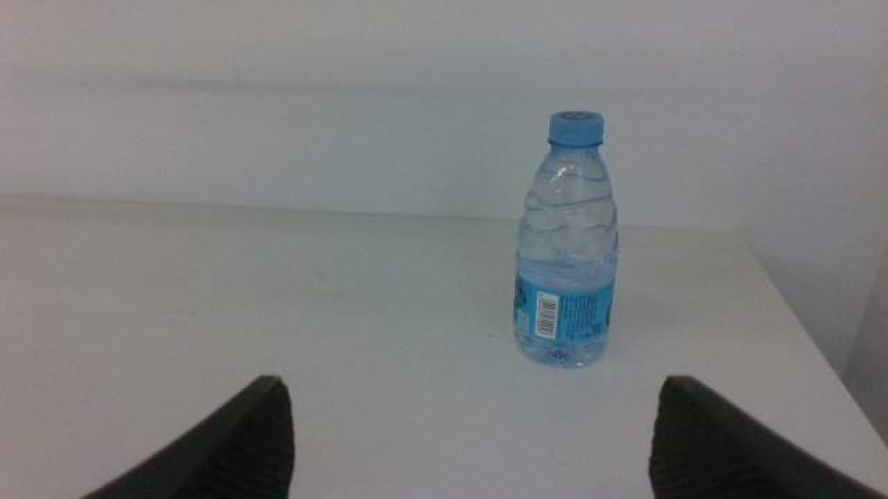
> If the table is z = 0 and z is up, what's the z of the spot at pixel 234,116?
10.7 centimetres.
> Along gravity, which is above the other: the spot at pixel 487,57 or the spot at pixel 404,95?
The spot at pixel 487,57.
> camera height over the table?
24.5 centimetres.
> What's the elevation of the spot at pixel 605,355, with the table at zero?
0.0 centimetres.
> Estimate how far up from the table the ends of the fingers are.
16.6 centimetres.
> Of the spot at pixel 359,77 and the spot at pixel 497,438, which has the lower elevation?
The spot at pixel 497,438.
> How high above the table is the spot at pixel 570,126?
15.9 centimetres.
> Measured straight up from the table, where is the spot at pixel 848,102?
13.0 centimetres.
